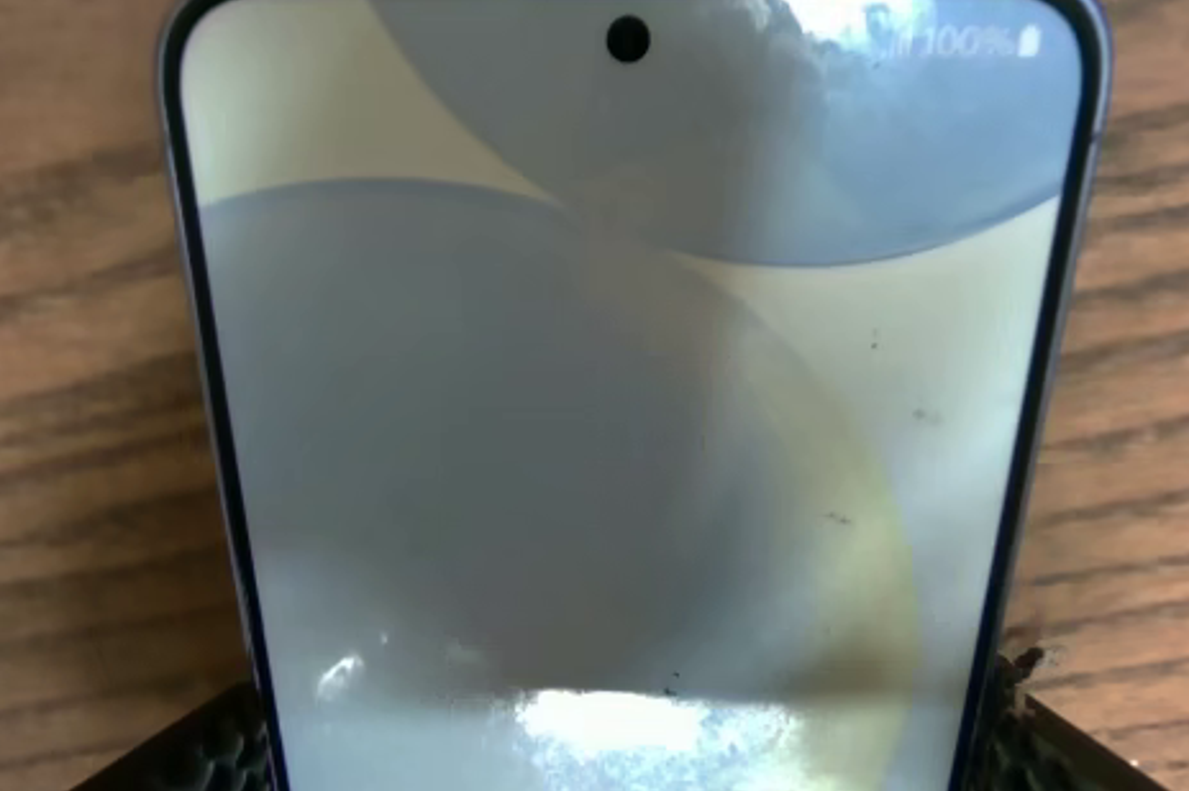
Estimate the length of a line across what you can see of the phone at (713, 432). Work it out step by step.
Physical size ≈ 7.5 cm
Edge pixels: (213, 432), (1036, 432)
Size in pixels = 1036 - 213 = 823 px
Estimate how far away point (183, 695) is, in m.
0.096
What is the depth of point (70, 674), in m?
0.095
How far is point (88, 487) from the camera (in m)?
0.086
